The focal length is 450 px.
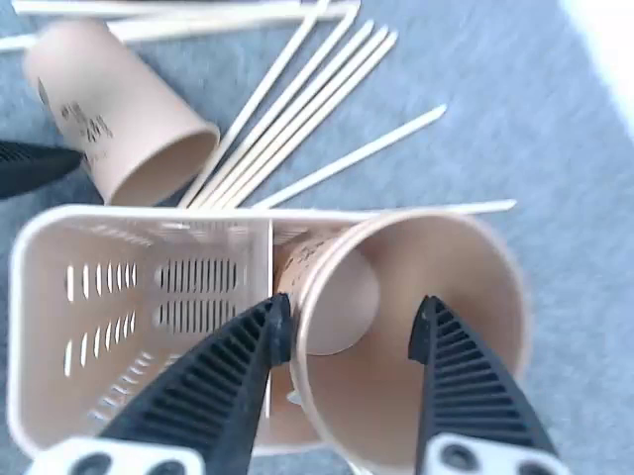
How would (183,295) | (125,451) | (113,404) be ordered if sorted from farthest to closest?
1. (183,295)
2. (113,404)
3. (125,451)

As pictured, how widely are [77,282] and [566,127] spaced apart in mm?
389

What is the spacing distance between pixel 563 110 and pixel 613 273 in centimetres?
14.8

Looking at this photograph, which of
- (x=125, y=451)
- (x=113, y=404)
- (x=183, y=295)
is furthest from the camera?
(x=183, y=295)

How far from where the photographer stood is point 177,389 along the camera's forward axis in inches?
3.63

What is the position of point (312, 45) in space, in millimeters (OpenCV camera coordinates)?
(0, -143, 342)

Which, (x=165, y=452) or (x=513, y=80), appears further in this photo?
(x=513, y=80)

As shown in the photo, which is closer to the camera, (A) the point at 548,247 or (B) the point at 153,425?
(B) the point at 153,425

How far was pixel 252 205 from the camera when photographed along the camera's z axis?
0.33 metres

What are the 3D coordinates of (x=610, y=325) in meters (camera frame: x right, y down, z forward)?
(0.256, 0.079, 0.389)

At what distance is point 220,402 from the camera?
93 millimetres

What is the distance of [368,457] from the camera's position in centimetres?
14.3

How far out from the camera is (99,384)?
0.20 m

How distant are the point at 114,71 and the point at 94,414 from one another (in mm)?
178

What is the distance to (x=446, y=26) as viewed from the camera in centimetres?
36.8

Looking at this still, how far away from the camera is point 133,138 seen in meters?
0.24

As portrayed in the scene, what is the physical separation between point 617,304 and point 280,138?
32.3 centimetres

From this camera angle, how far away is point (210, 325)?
30.3 centimetres

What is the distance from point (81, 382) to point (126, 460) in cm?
13.1

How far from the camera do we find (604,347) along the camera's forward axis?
0.39 m

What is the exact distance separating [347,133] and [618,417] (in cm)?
33.2

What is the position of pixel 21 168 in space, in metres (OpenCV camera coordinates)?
(-0.133, -0.030, 0.206)

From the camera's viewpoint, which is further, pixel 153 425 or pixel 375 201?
pixel 375 201
